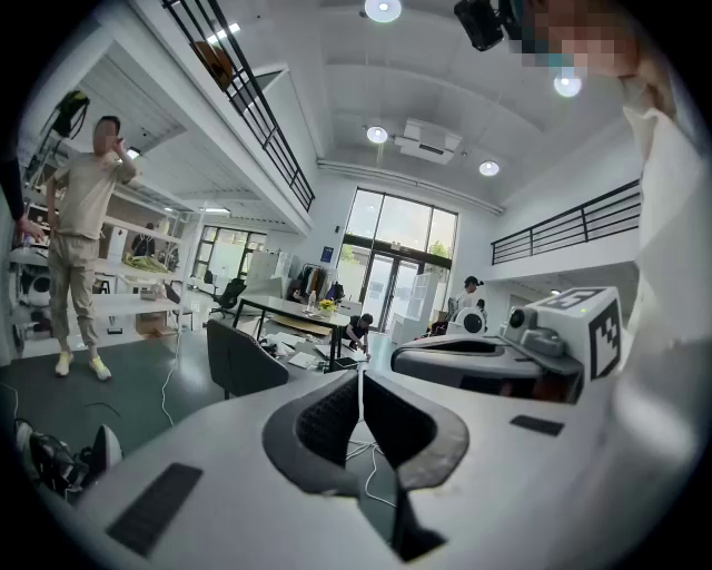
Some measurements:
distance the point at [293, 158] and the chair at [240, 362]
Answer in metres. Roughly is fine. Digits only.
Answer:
4.4
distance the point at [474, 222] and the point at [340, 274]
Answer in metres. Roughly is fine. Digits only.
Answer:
4.8
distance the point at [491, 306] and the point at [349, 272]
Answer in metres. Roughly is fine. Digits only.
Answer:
4.8
